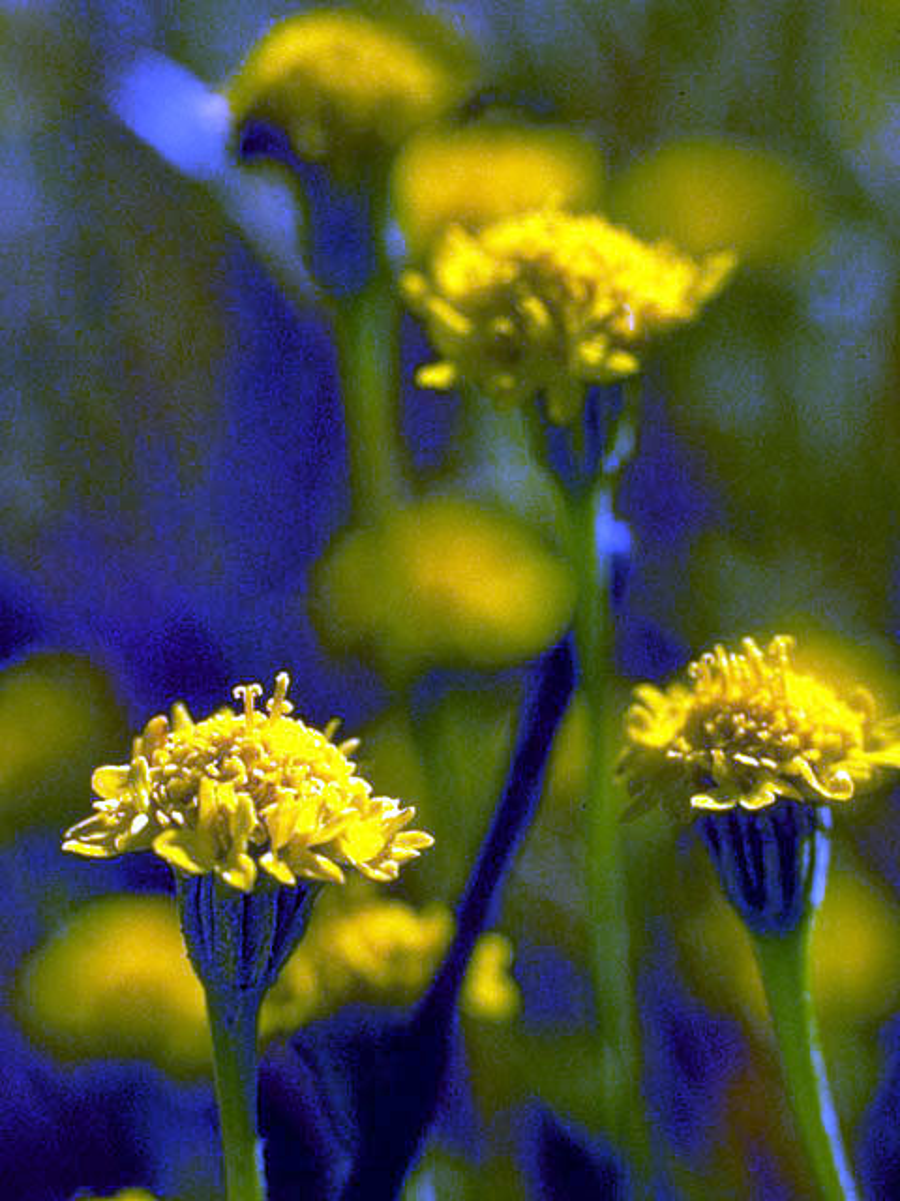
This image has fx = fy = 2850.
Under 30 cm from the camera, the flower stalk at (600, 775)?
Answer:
Yes.
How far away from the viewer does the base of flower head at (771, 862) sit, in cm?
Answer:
11.5 cm.
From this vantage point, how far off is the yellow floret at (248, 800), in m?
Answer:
0.105 m.
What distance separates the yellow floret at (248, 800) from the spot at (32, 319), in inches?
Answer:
3.1 in.
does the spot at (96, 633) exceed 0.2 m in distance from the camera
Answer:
No.
